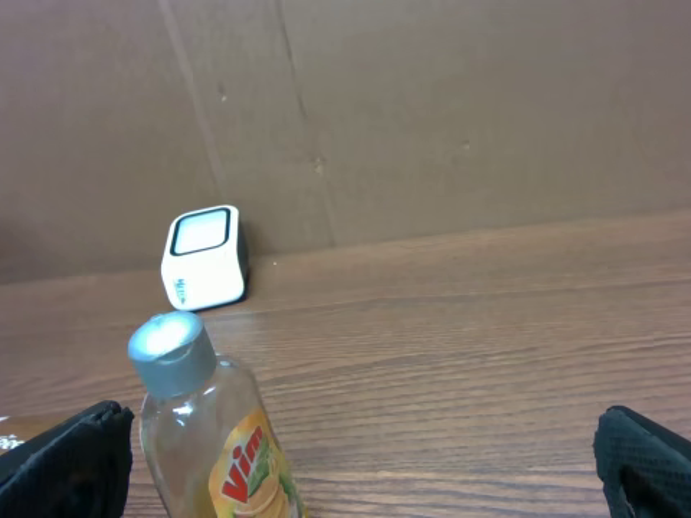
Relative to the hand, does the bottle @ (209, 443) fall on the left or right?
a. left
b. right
a
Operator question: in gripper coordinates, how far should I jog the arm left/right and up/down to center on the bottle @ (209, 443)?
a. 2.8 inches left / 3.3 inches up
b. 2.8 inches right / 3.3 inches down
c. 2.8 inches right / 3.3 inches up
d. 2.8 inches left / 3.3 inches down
d
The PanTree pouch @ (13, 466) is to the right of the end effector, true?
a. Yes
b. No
b
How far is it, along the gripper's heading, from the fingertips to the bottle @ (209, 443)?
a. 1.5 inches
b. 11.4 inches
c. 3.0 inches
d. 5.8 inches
c
